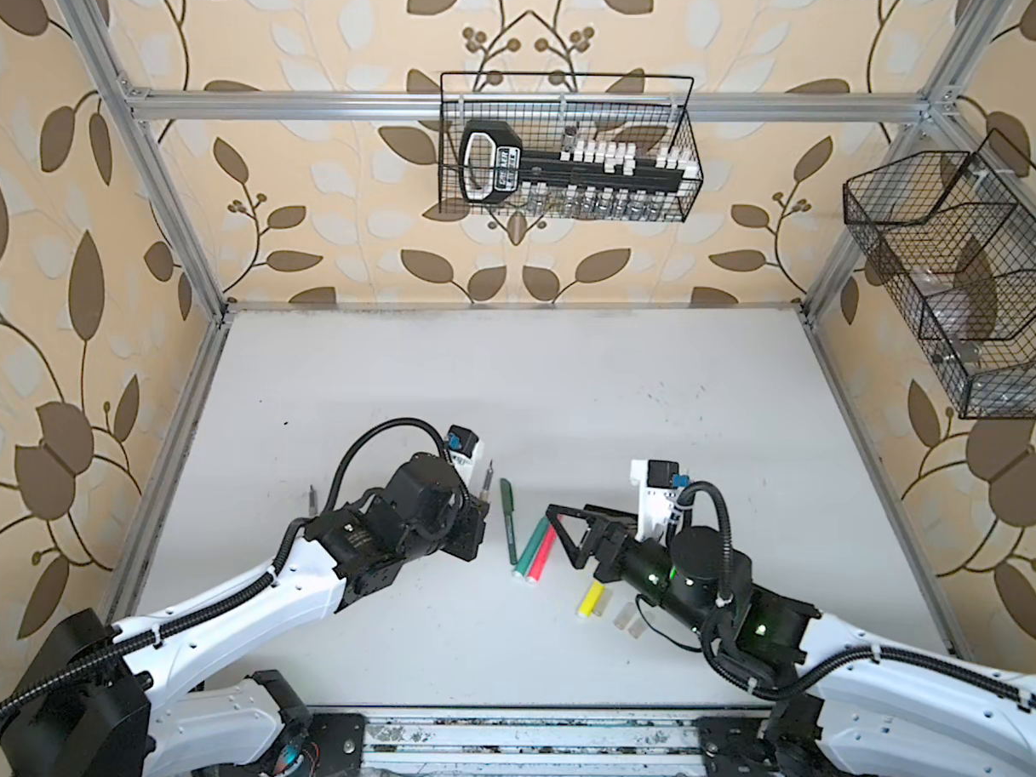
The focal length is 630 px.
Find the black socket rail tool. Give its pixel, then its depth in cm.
(588, 177), 83.4 cm
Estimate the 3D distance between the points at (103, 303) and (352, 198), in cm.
41.8
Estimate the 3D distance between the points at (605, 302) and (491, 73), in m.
0.514
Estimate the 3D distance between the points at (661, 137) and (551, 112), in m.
0.185
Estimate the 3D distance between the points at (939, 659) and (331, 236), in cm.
101.5
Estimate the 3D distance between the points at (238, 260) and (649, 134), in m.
0.767
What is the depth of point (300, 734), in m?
0.660
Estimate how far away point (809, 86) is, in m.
0.927
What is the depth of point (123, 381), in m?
0.970
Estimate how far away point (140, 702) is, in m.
0.411
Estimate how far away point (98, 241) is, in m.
0.896
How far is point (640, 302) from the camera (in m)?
1.260
